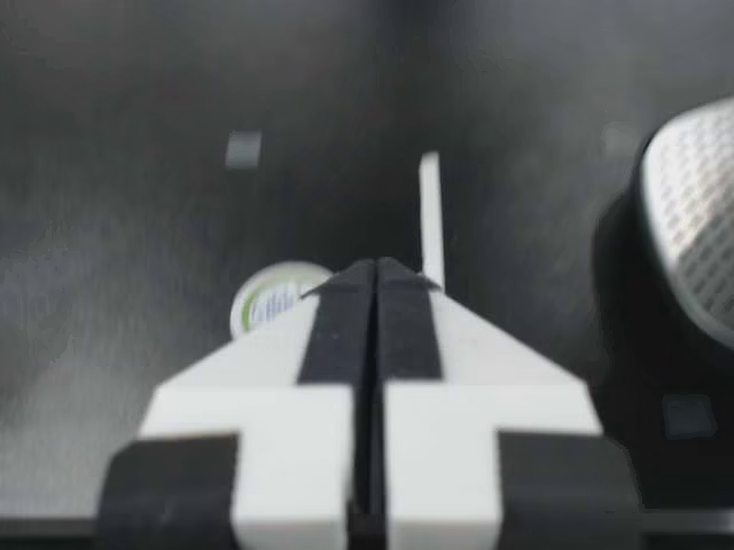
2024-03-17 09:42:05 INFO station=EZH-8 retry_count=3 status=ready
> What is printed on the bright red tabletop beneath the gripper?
The surface beneath the gripper is not bright red; it is dark, nearly black.
> Which is the more faraway one, the spot at pixel (638, 221) or the spot at pixel (404, 25)? Answer in JSON.
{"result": "spot at pixel (404, 25)"}
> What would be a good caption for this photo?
A gripper's view of a few pale objects on a dark surface.
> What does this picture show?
A black and white gripper reaches over a dark surface with a round white item bearing a green and blue design, a thin white strip, and a rounded silvery object with a dotted texture at the right edge.
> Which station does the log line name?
The log line names station EZH-8.
> How distant is the spot at pixel (34, 152) from the point at pixel (272, 300) (centimeters)? Answer in JSON.
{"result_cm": 20.1}
> Kindly provide the distance between the spot at pixel (638, 221) and the spot at pixel (404, 25). In centimeters, please. Answer in JSON.
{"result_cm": 21.7}
